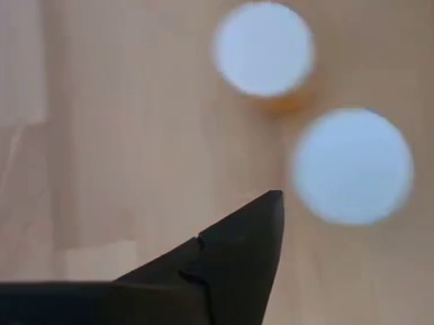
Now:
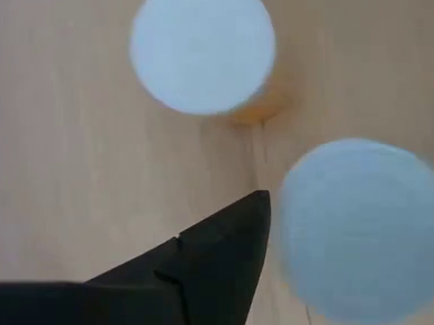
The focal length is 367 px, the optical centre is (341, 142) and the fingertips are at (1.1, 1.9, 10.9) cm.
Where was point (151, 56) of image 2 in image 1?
[231, 54]
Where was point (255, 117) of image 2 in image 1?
[289, 112]
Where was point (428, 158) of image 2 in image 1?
[417, 150]
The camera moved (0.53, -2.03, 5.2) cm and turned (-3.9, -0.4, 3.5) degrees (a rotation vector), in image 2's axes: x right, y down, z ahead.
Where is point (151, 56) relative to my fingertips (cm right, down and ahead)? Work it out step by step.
In image 1: (231, 54)
Lens distortion: small
Without the rotation = (231, 54) rotated by (3.9, 0.4, -3.5) degrees = (226, 34)
Parallax in x = 226 − 151 = 75 px
Pixels from centre = 226 − 341 = -115 px
Depth = (focal length × move right − pixels from centre × move ahead) / parallax = (367 × 0.53 − (-115) × 5.2) / 75 = (194.51 − (-598)) / 75 = 792.51 / 75 = 10.6 cm
Right of the camera = (x − centre x) × depth / focal length = (151 − 341) × 10.6 / 367 = -5.5 cm
Down from the camera = (y − centre y) × depth / focal length = (56 − 142) × 10.6 / 367 = -2.5 cm
From the fingertips = (right, down, depth) − fingertips = (-5.5, -2.5, 10.6) − (1.1, 1.9, 10.9) = (-6.6, -4.4, -0.3) cm
Between the fingers? no
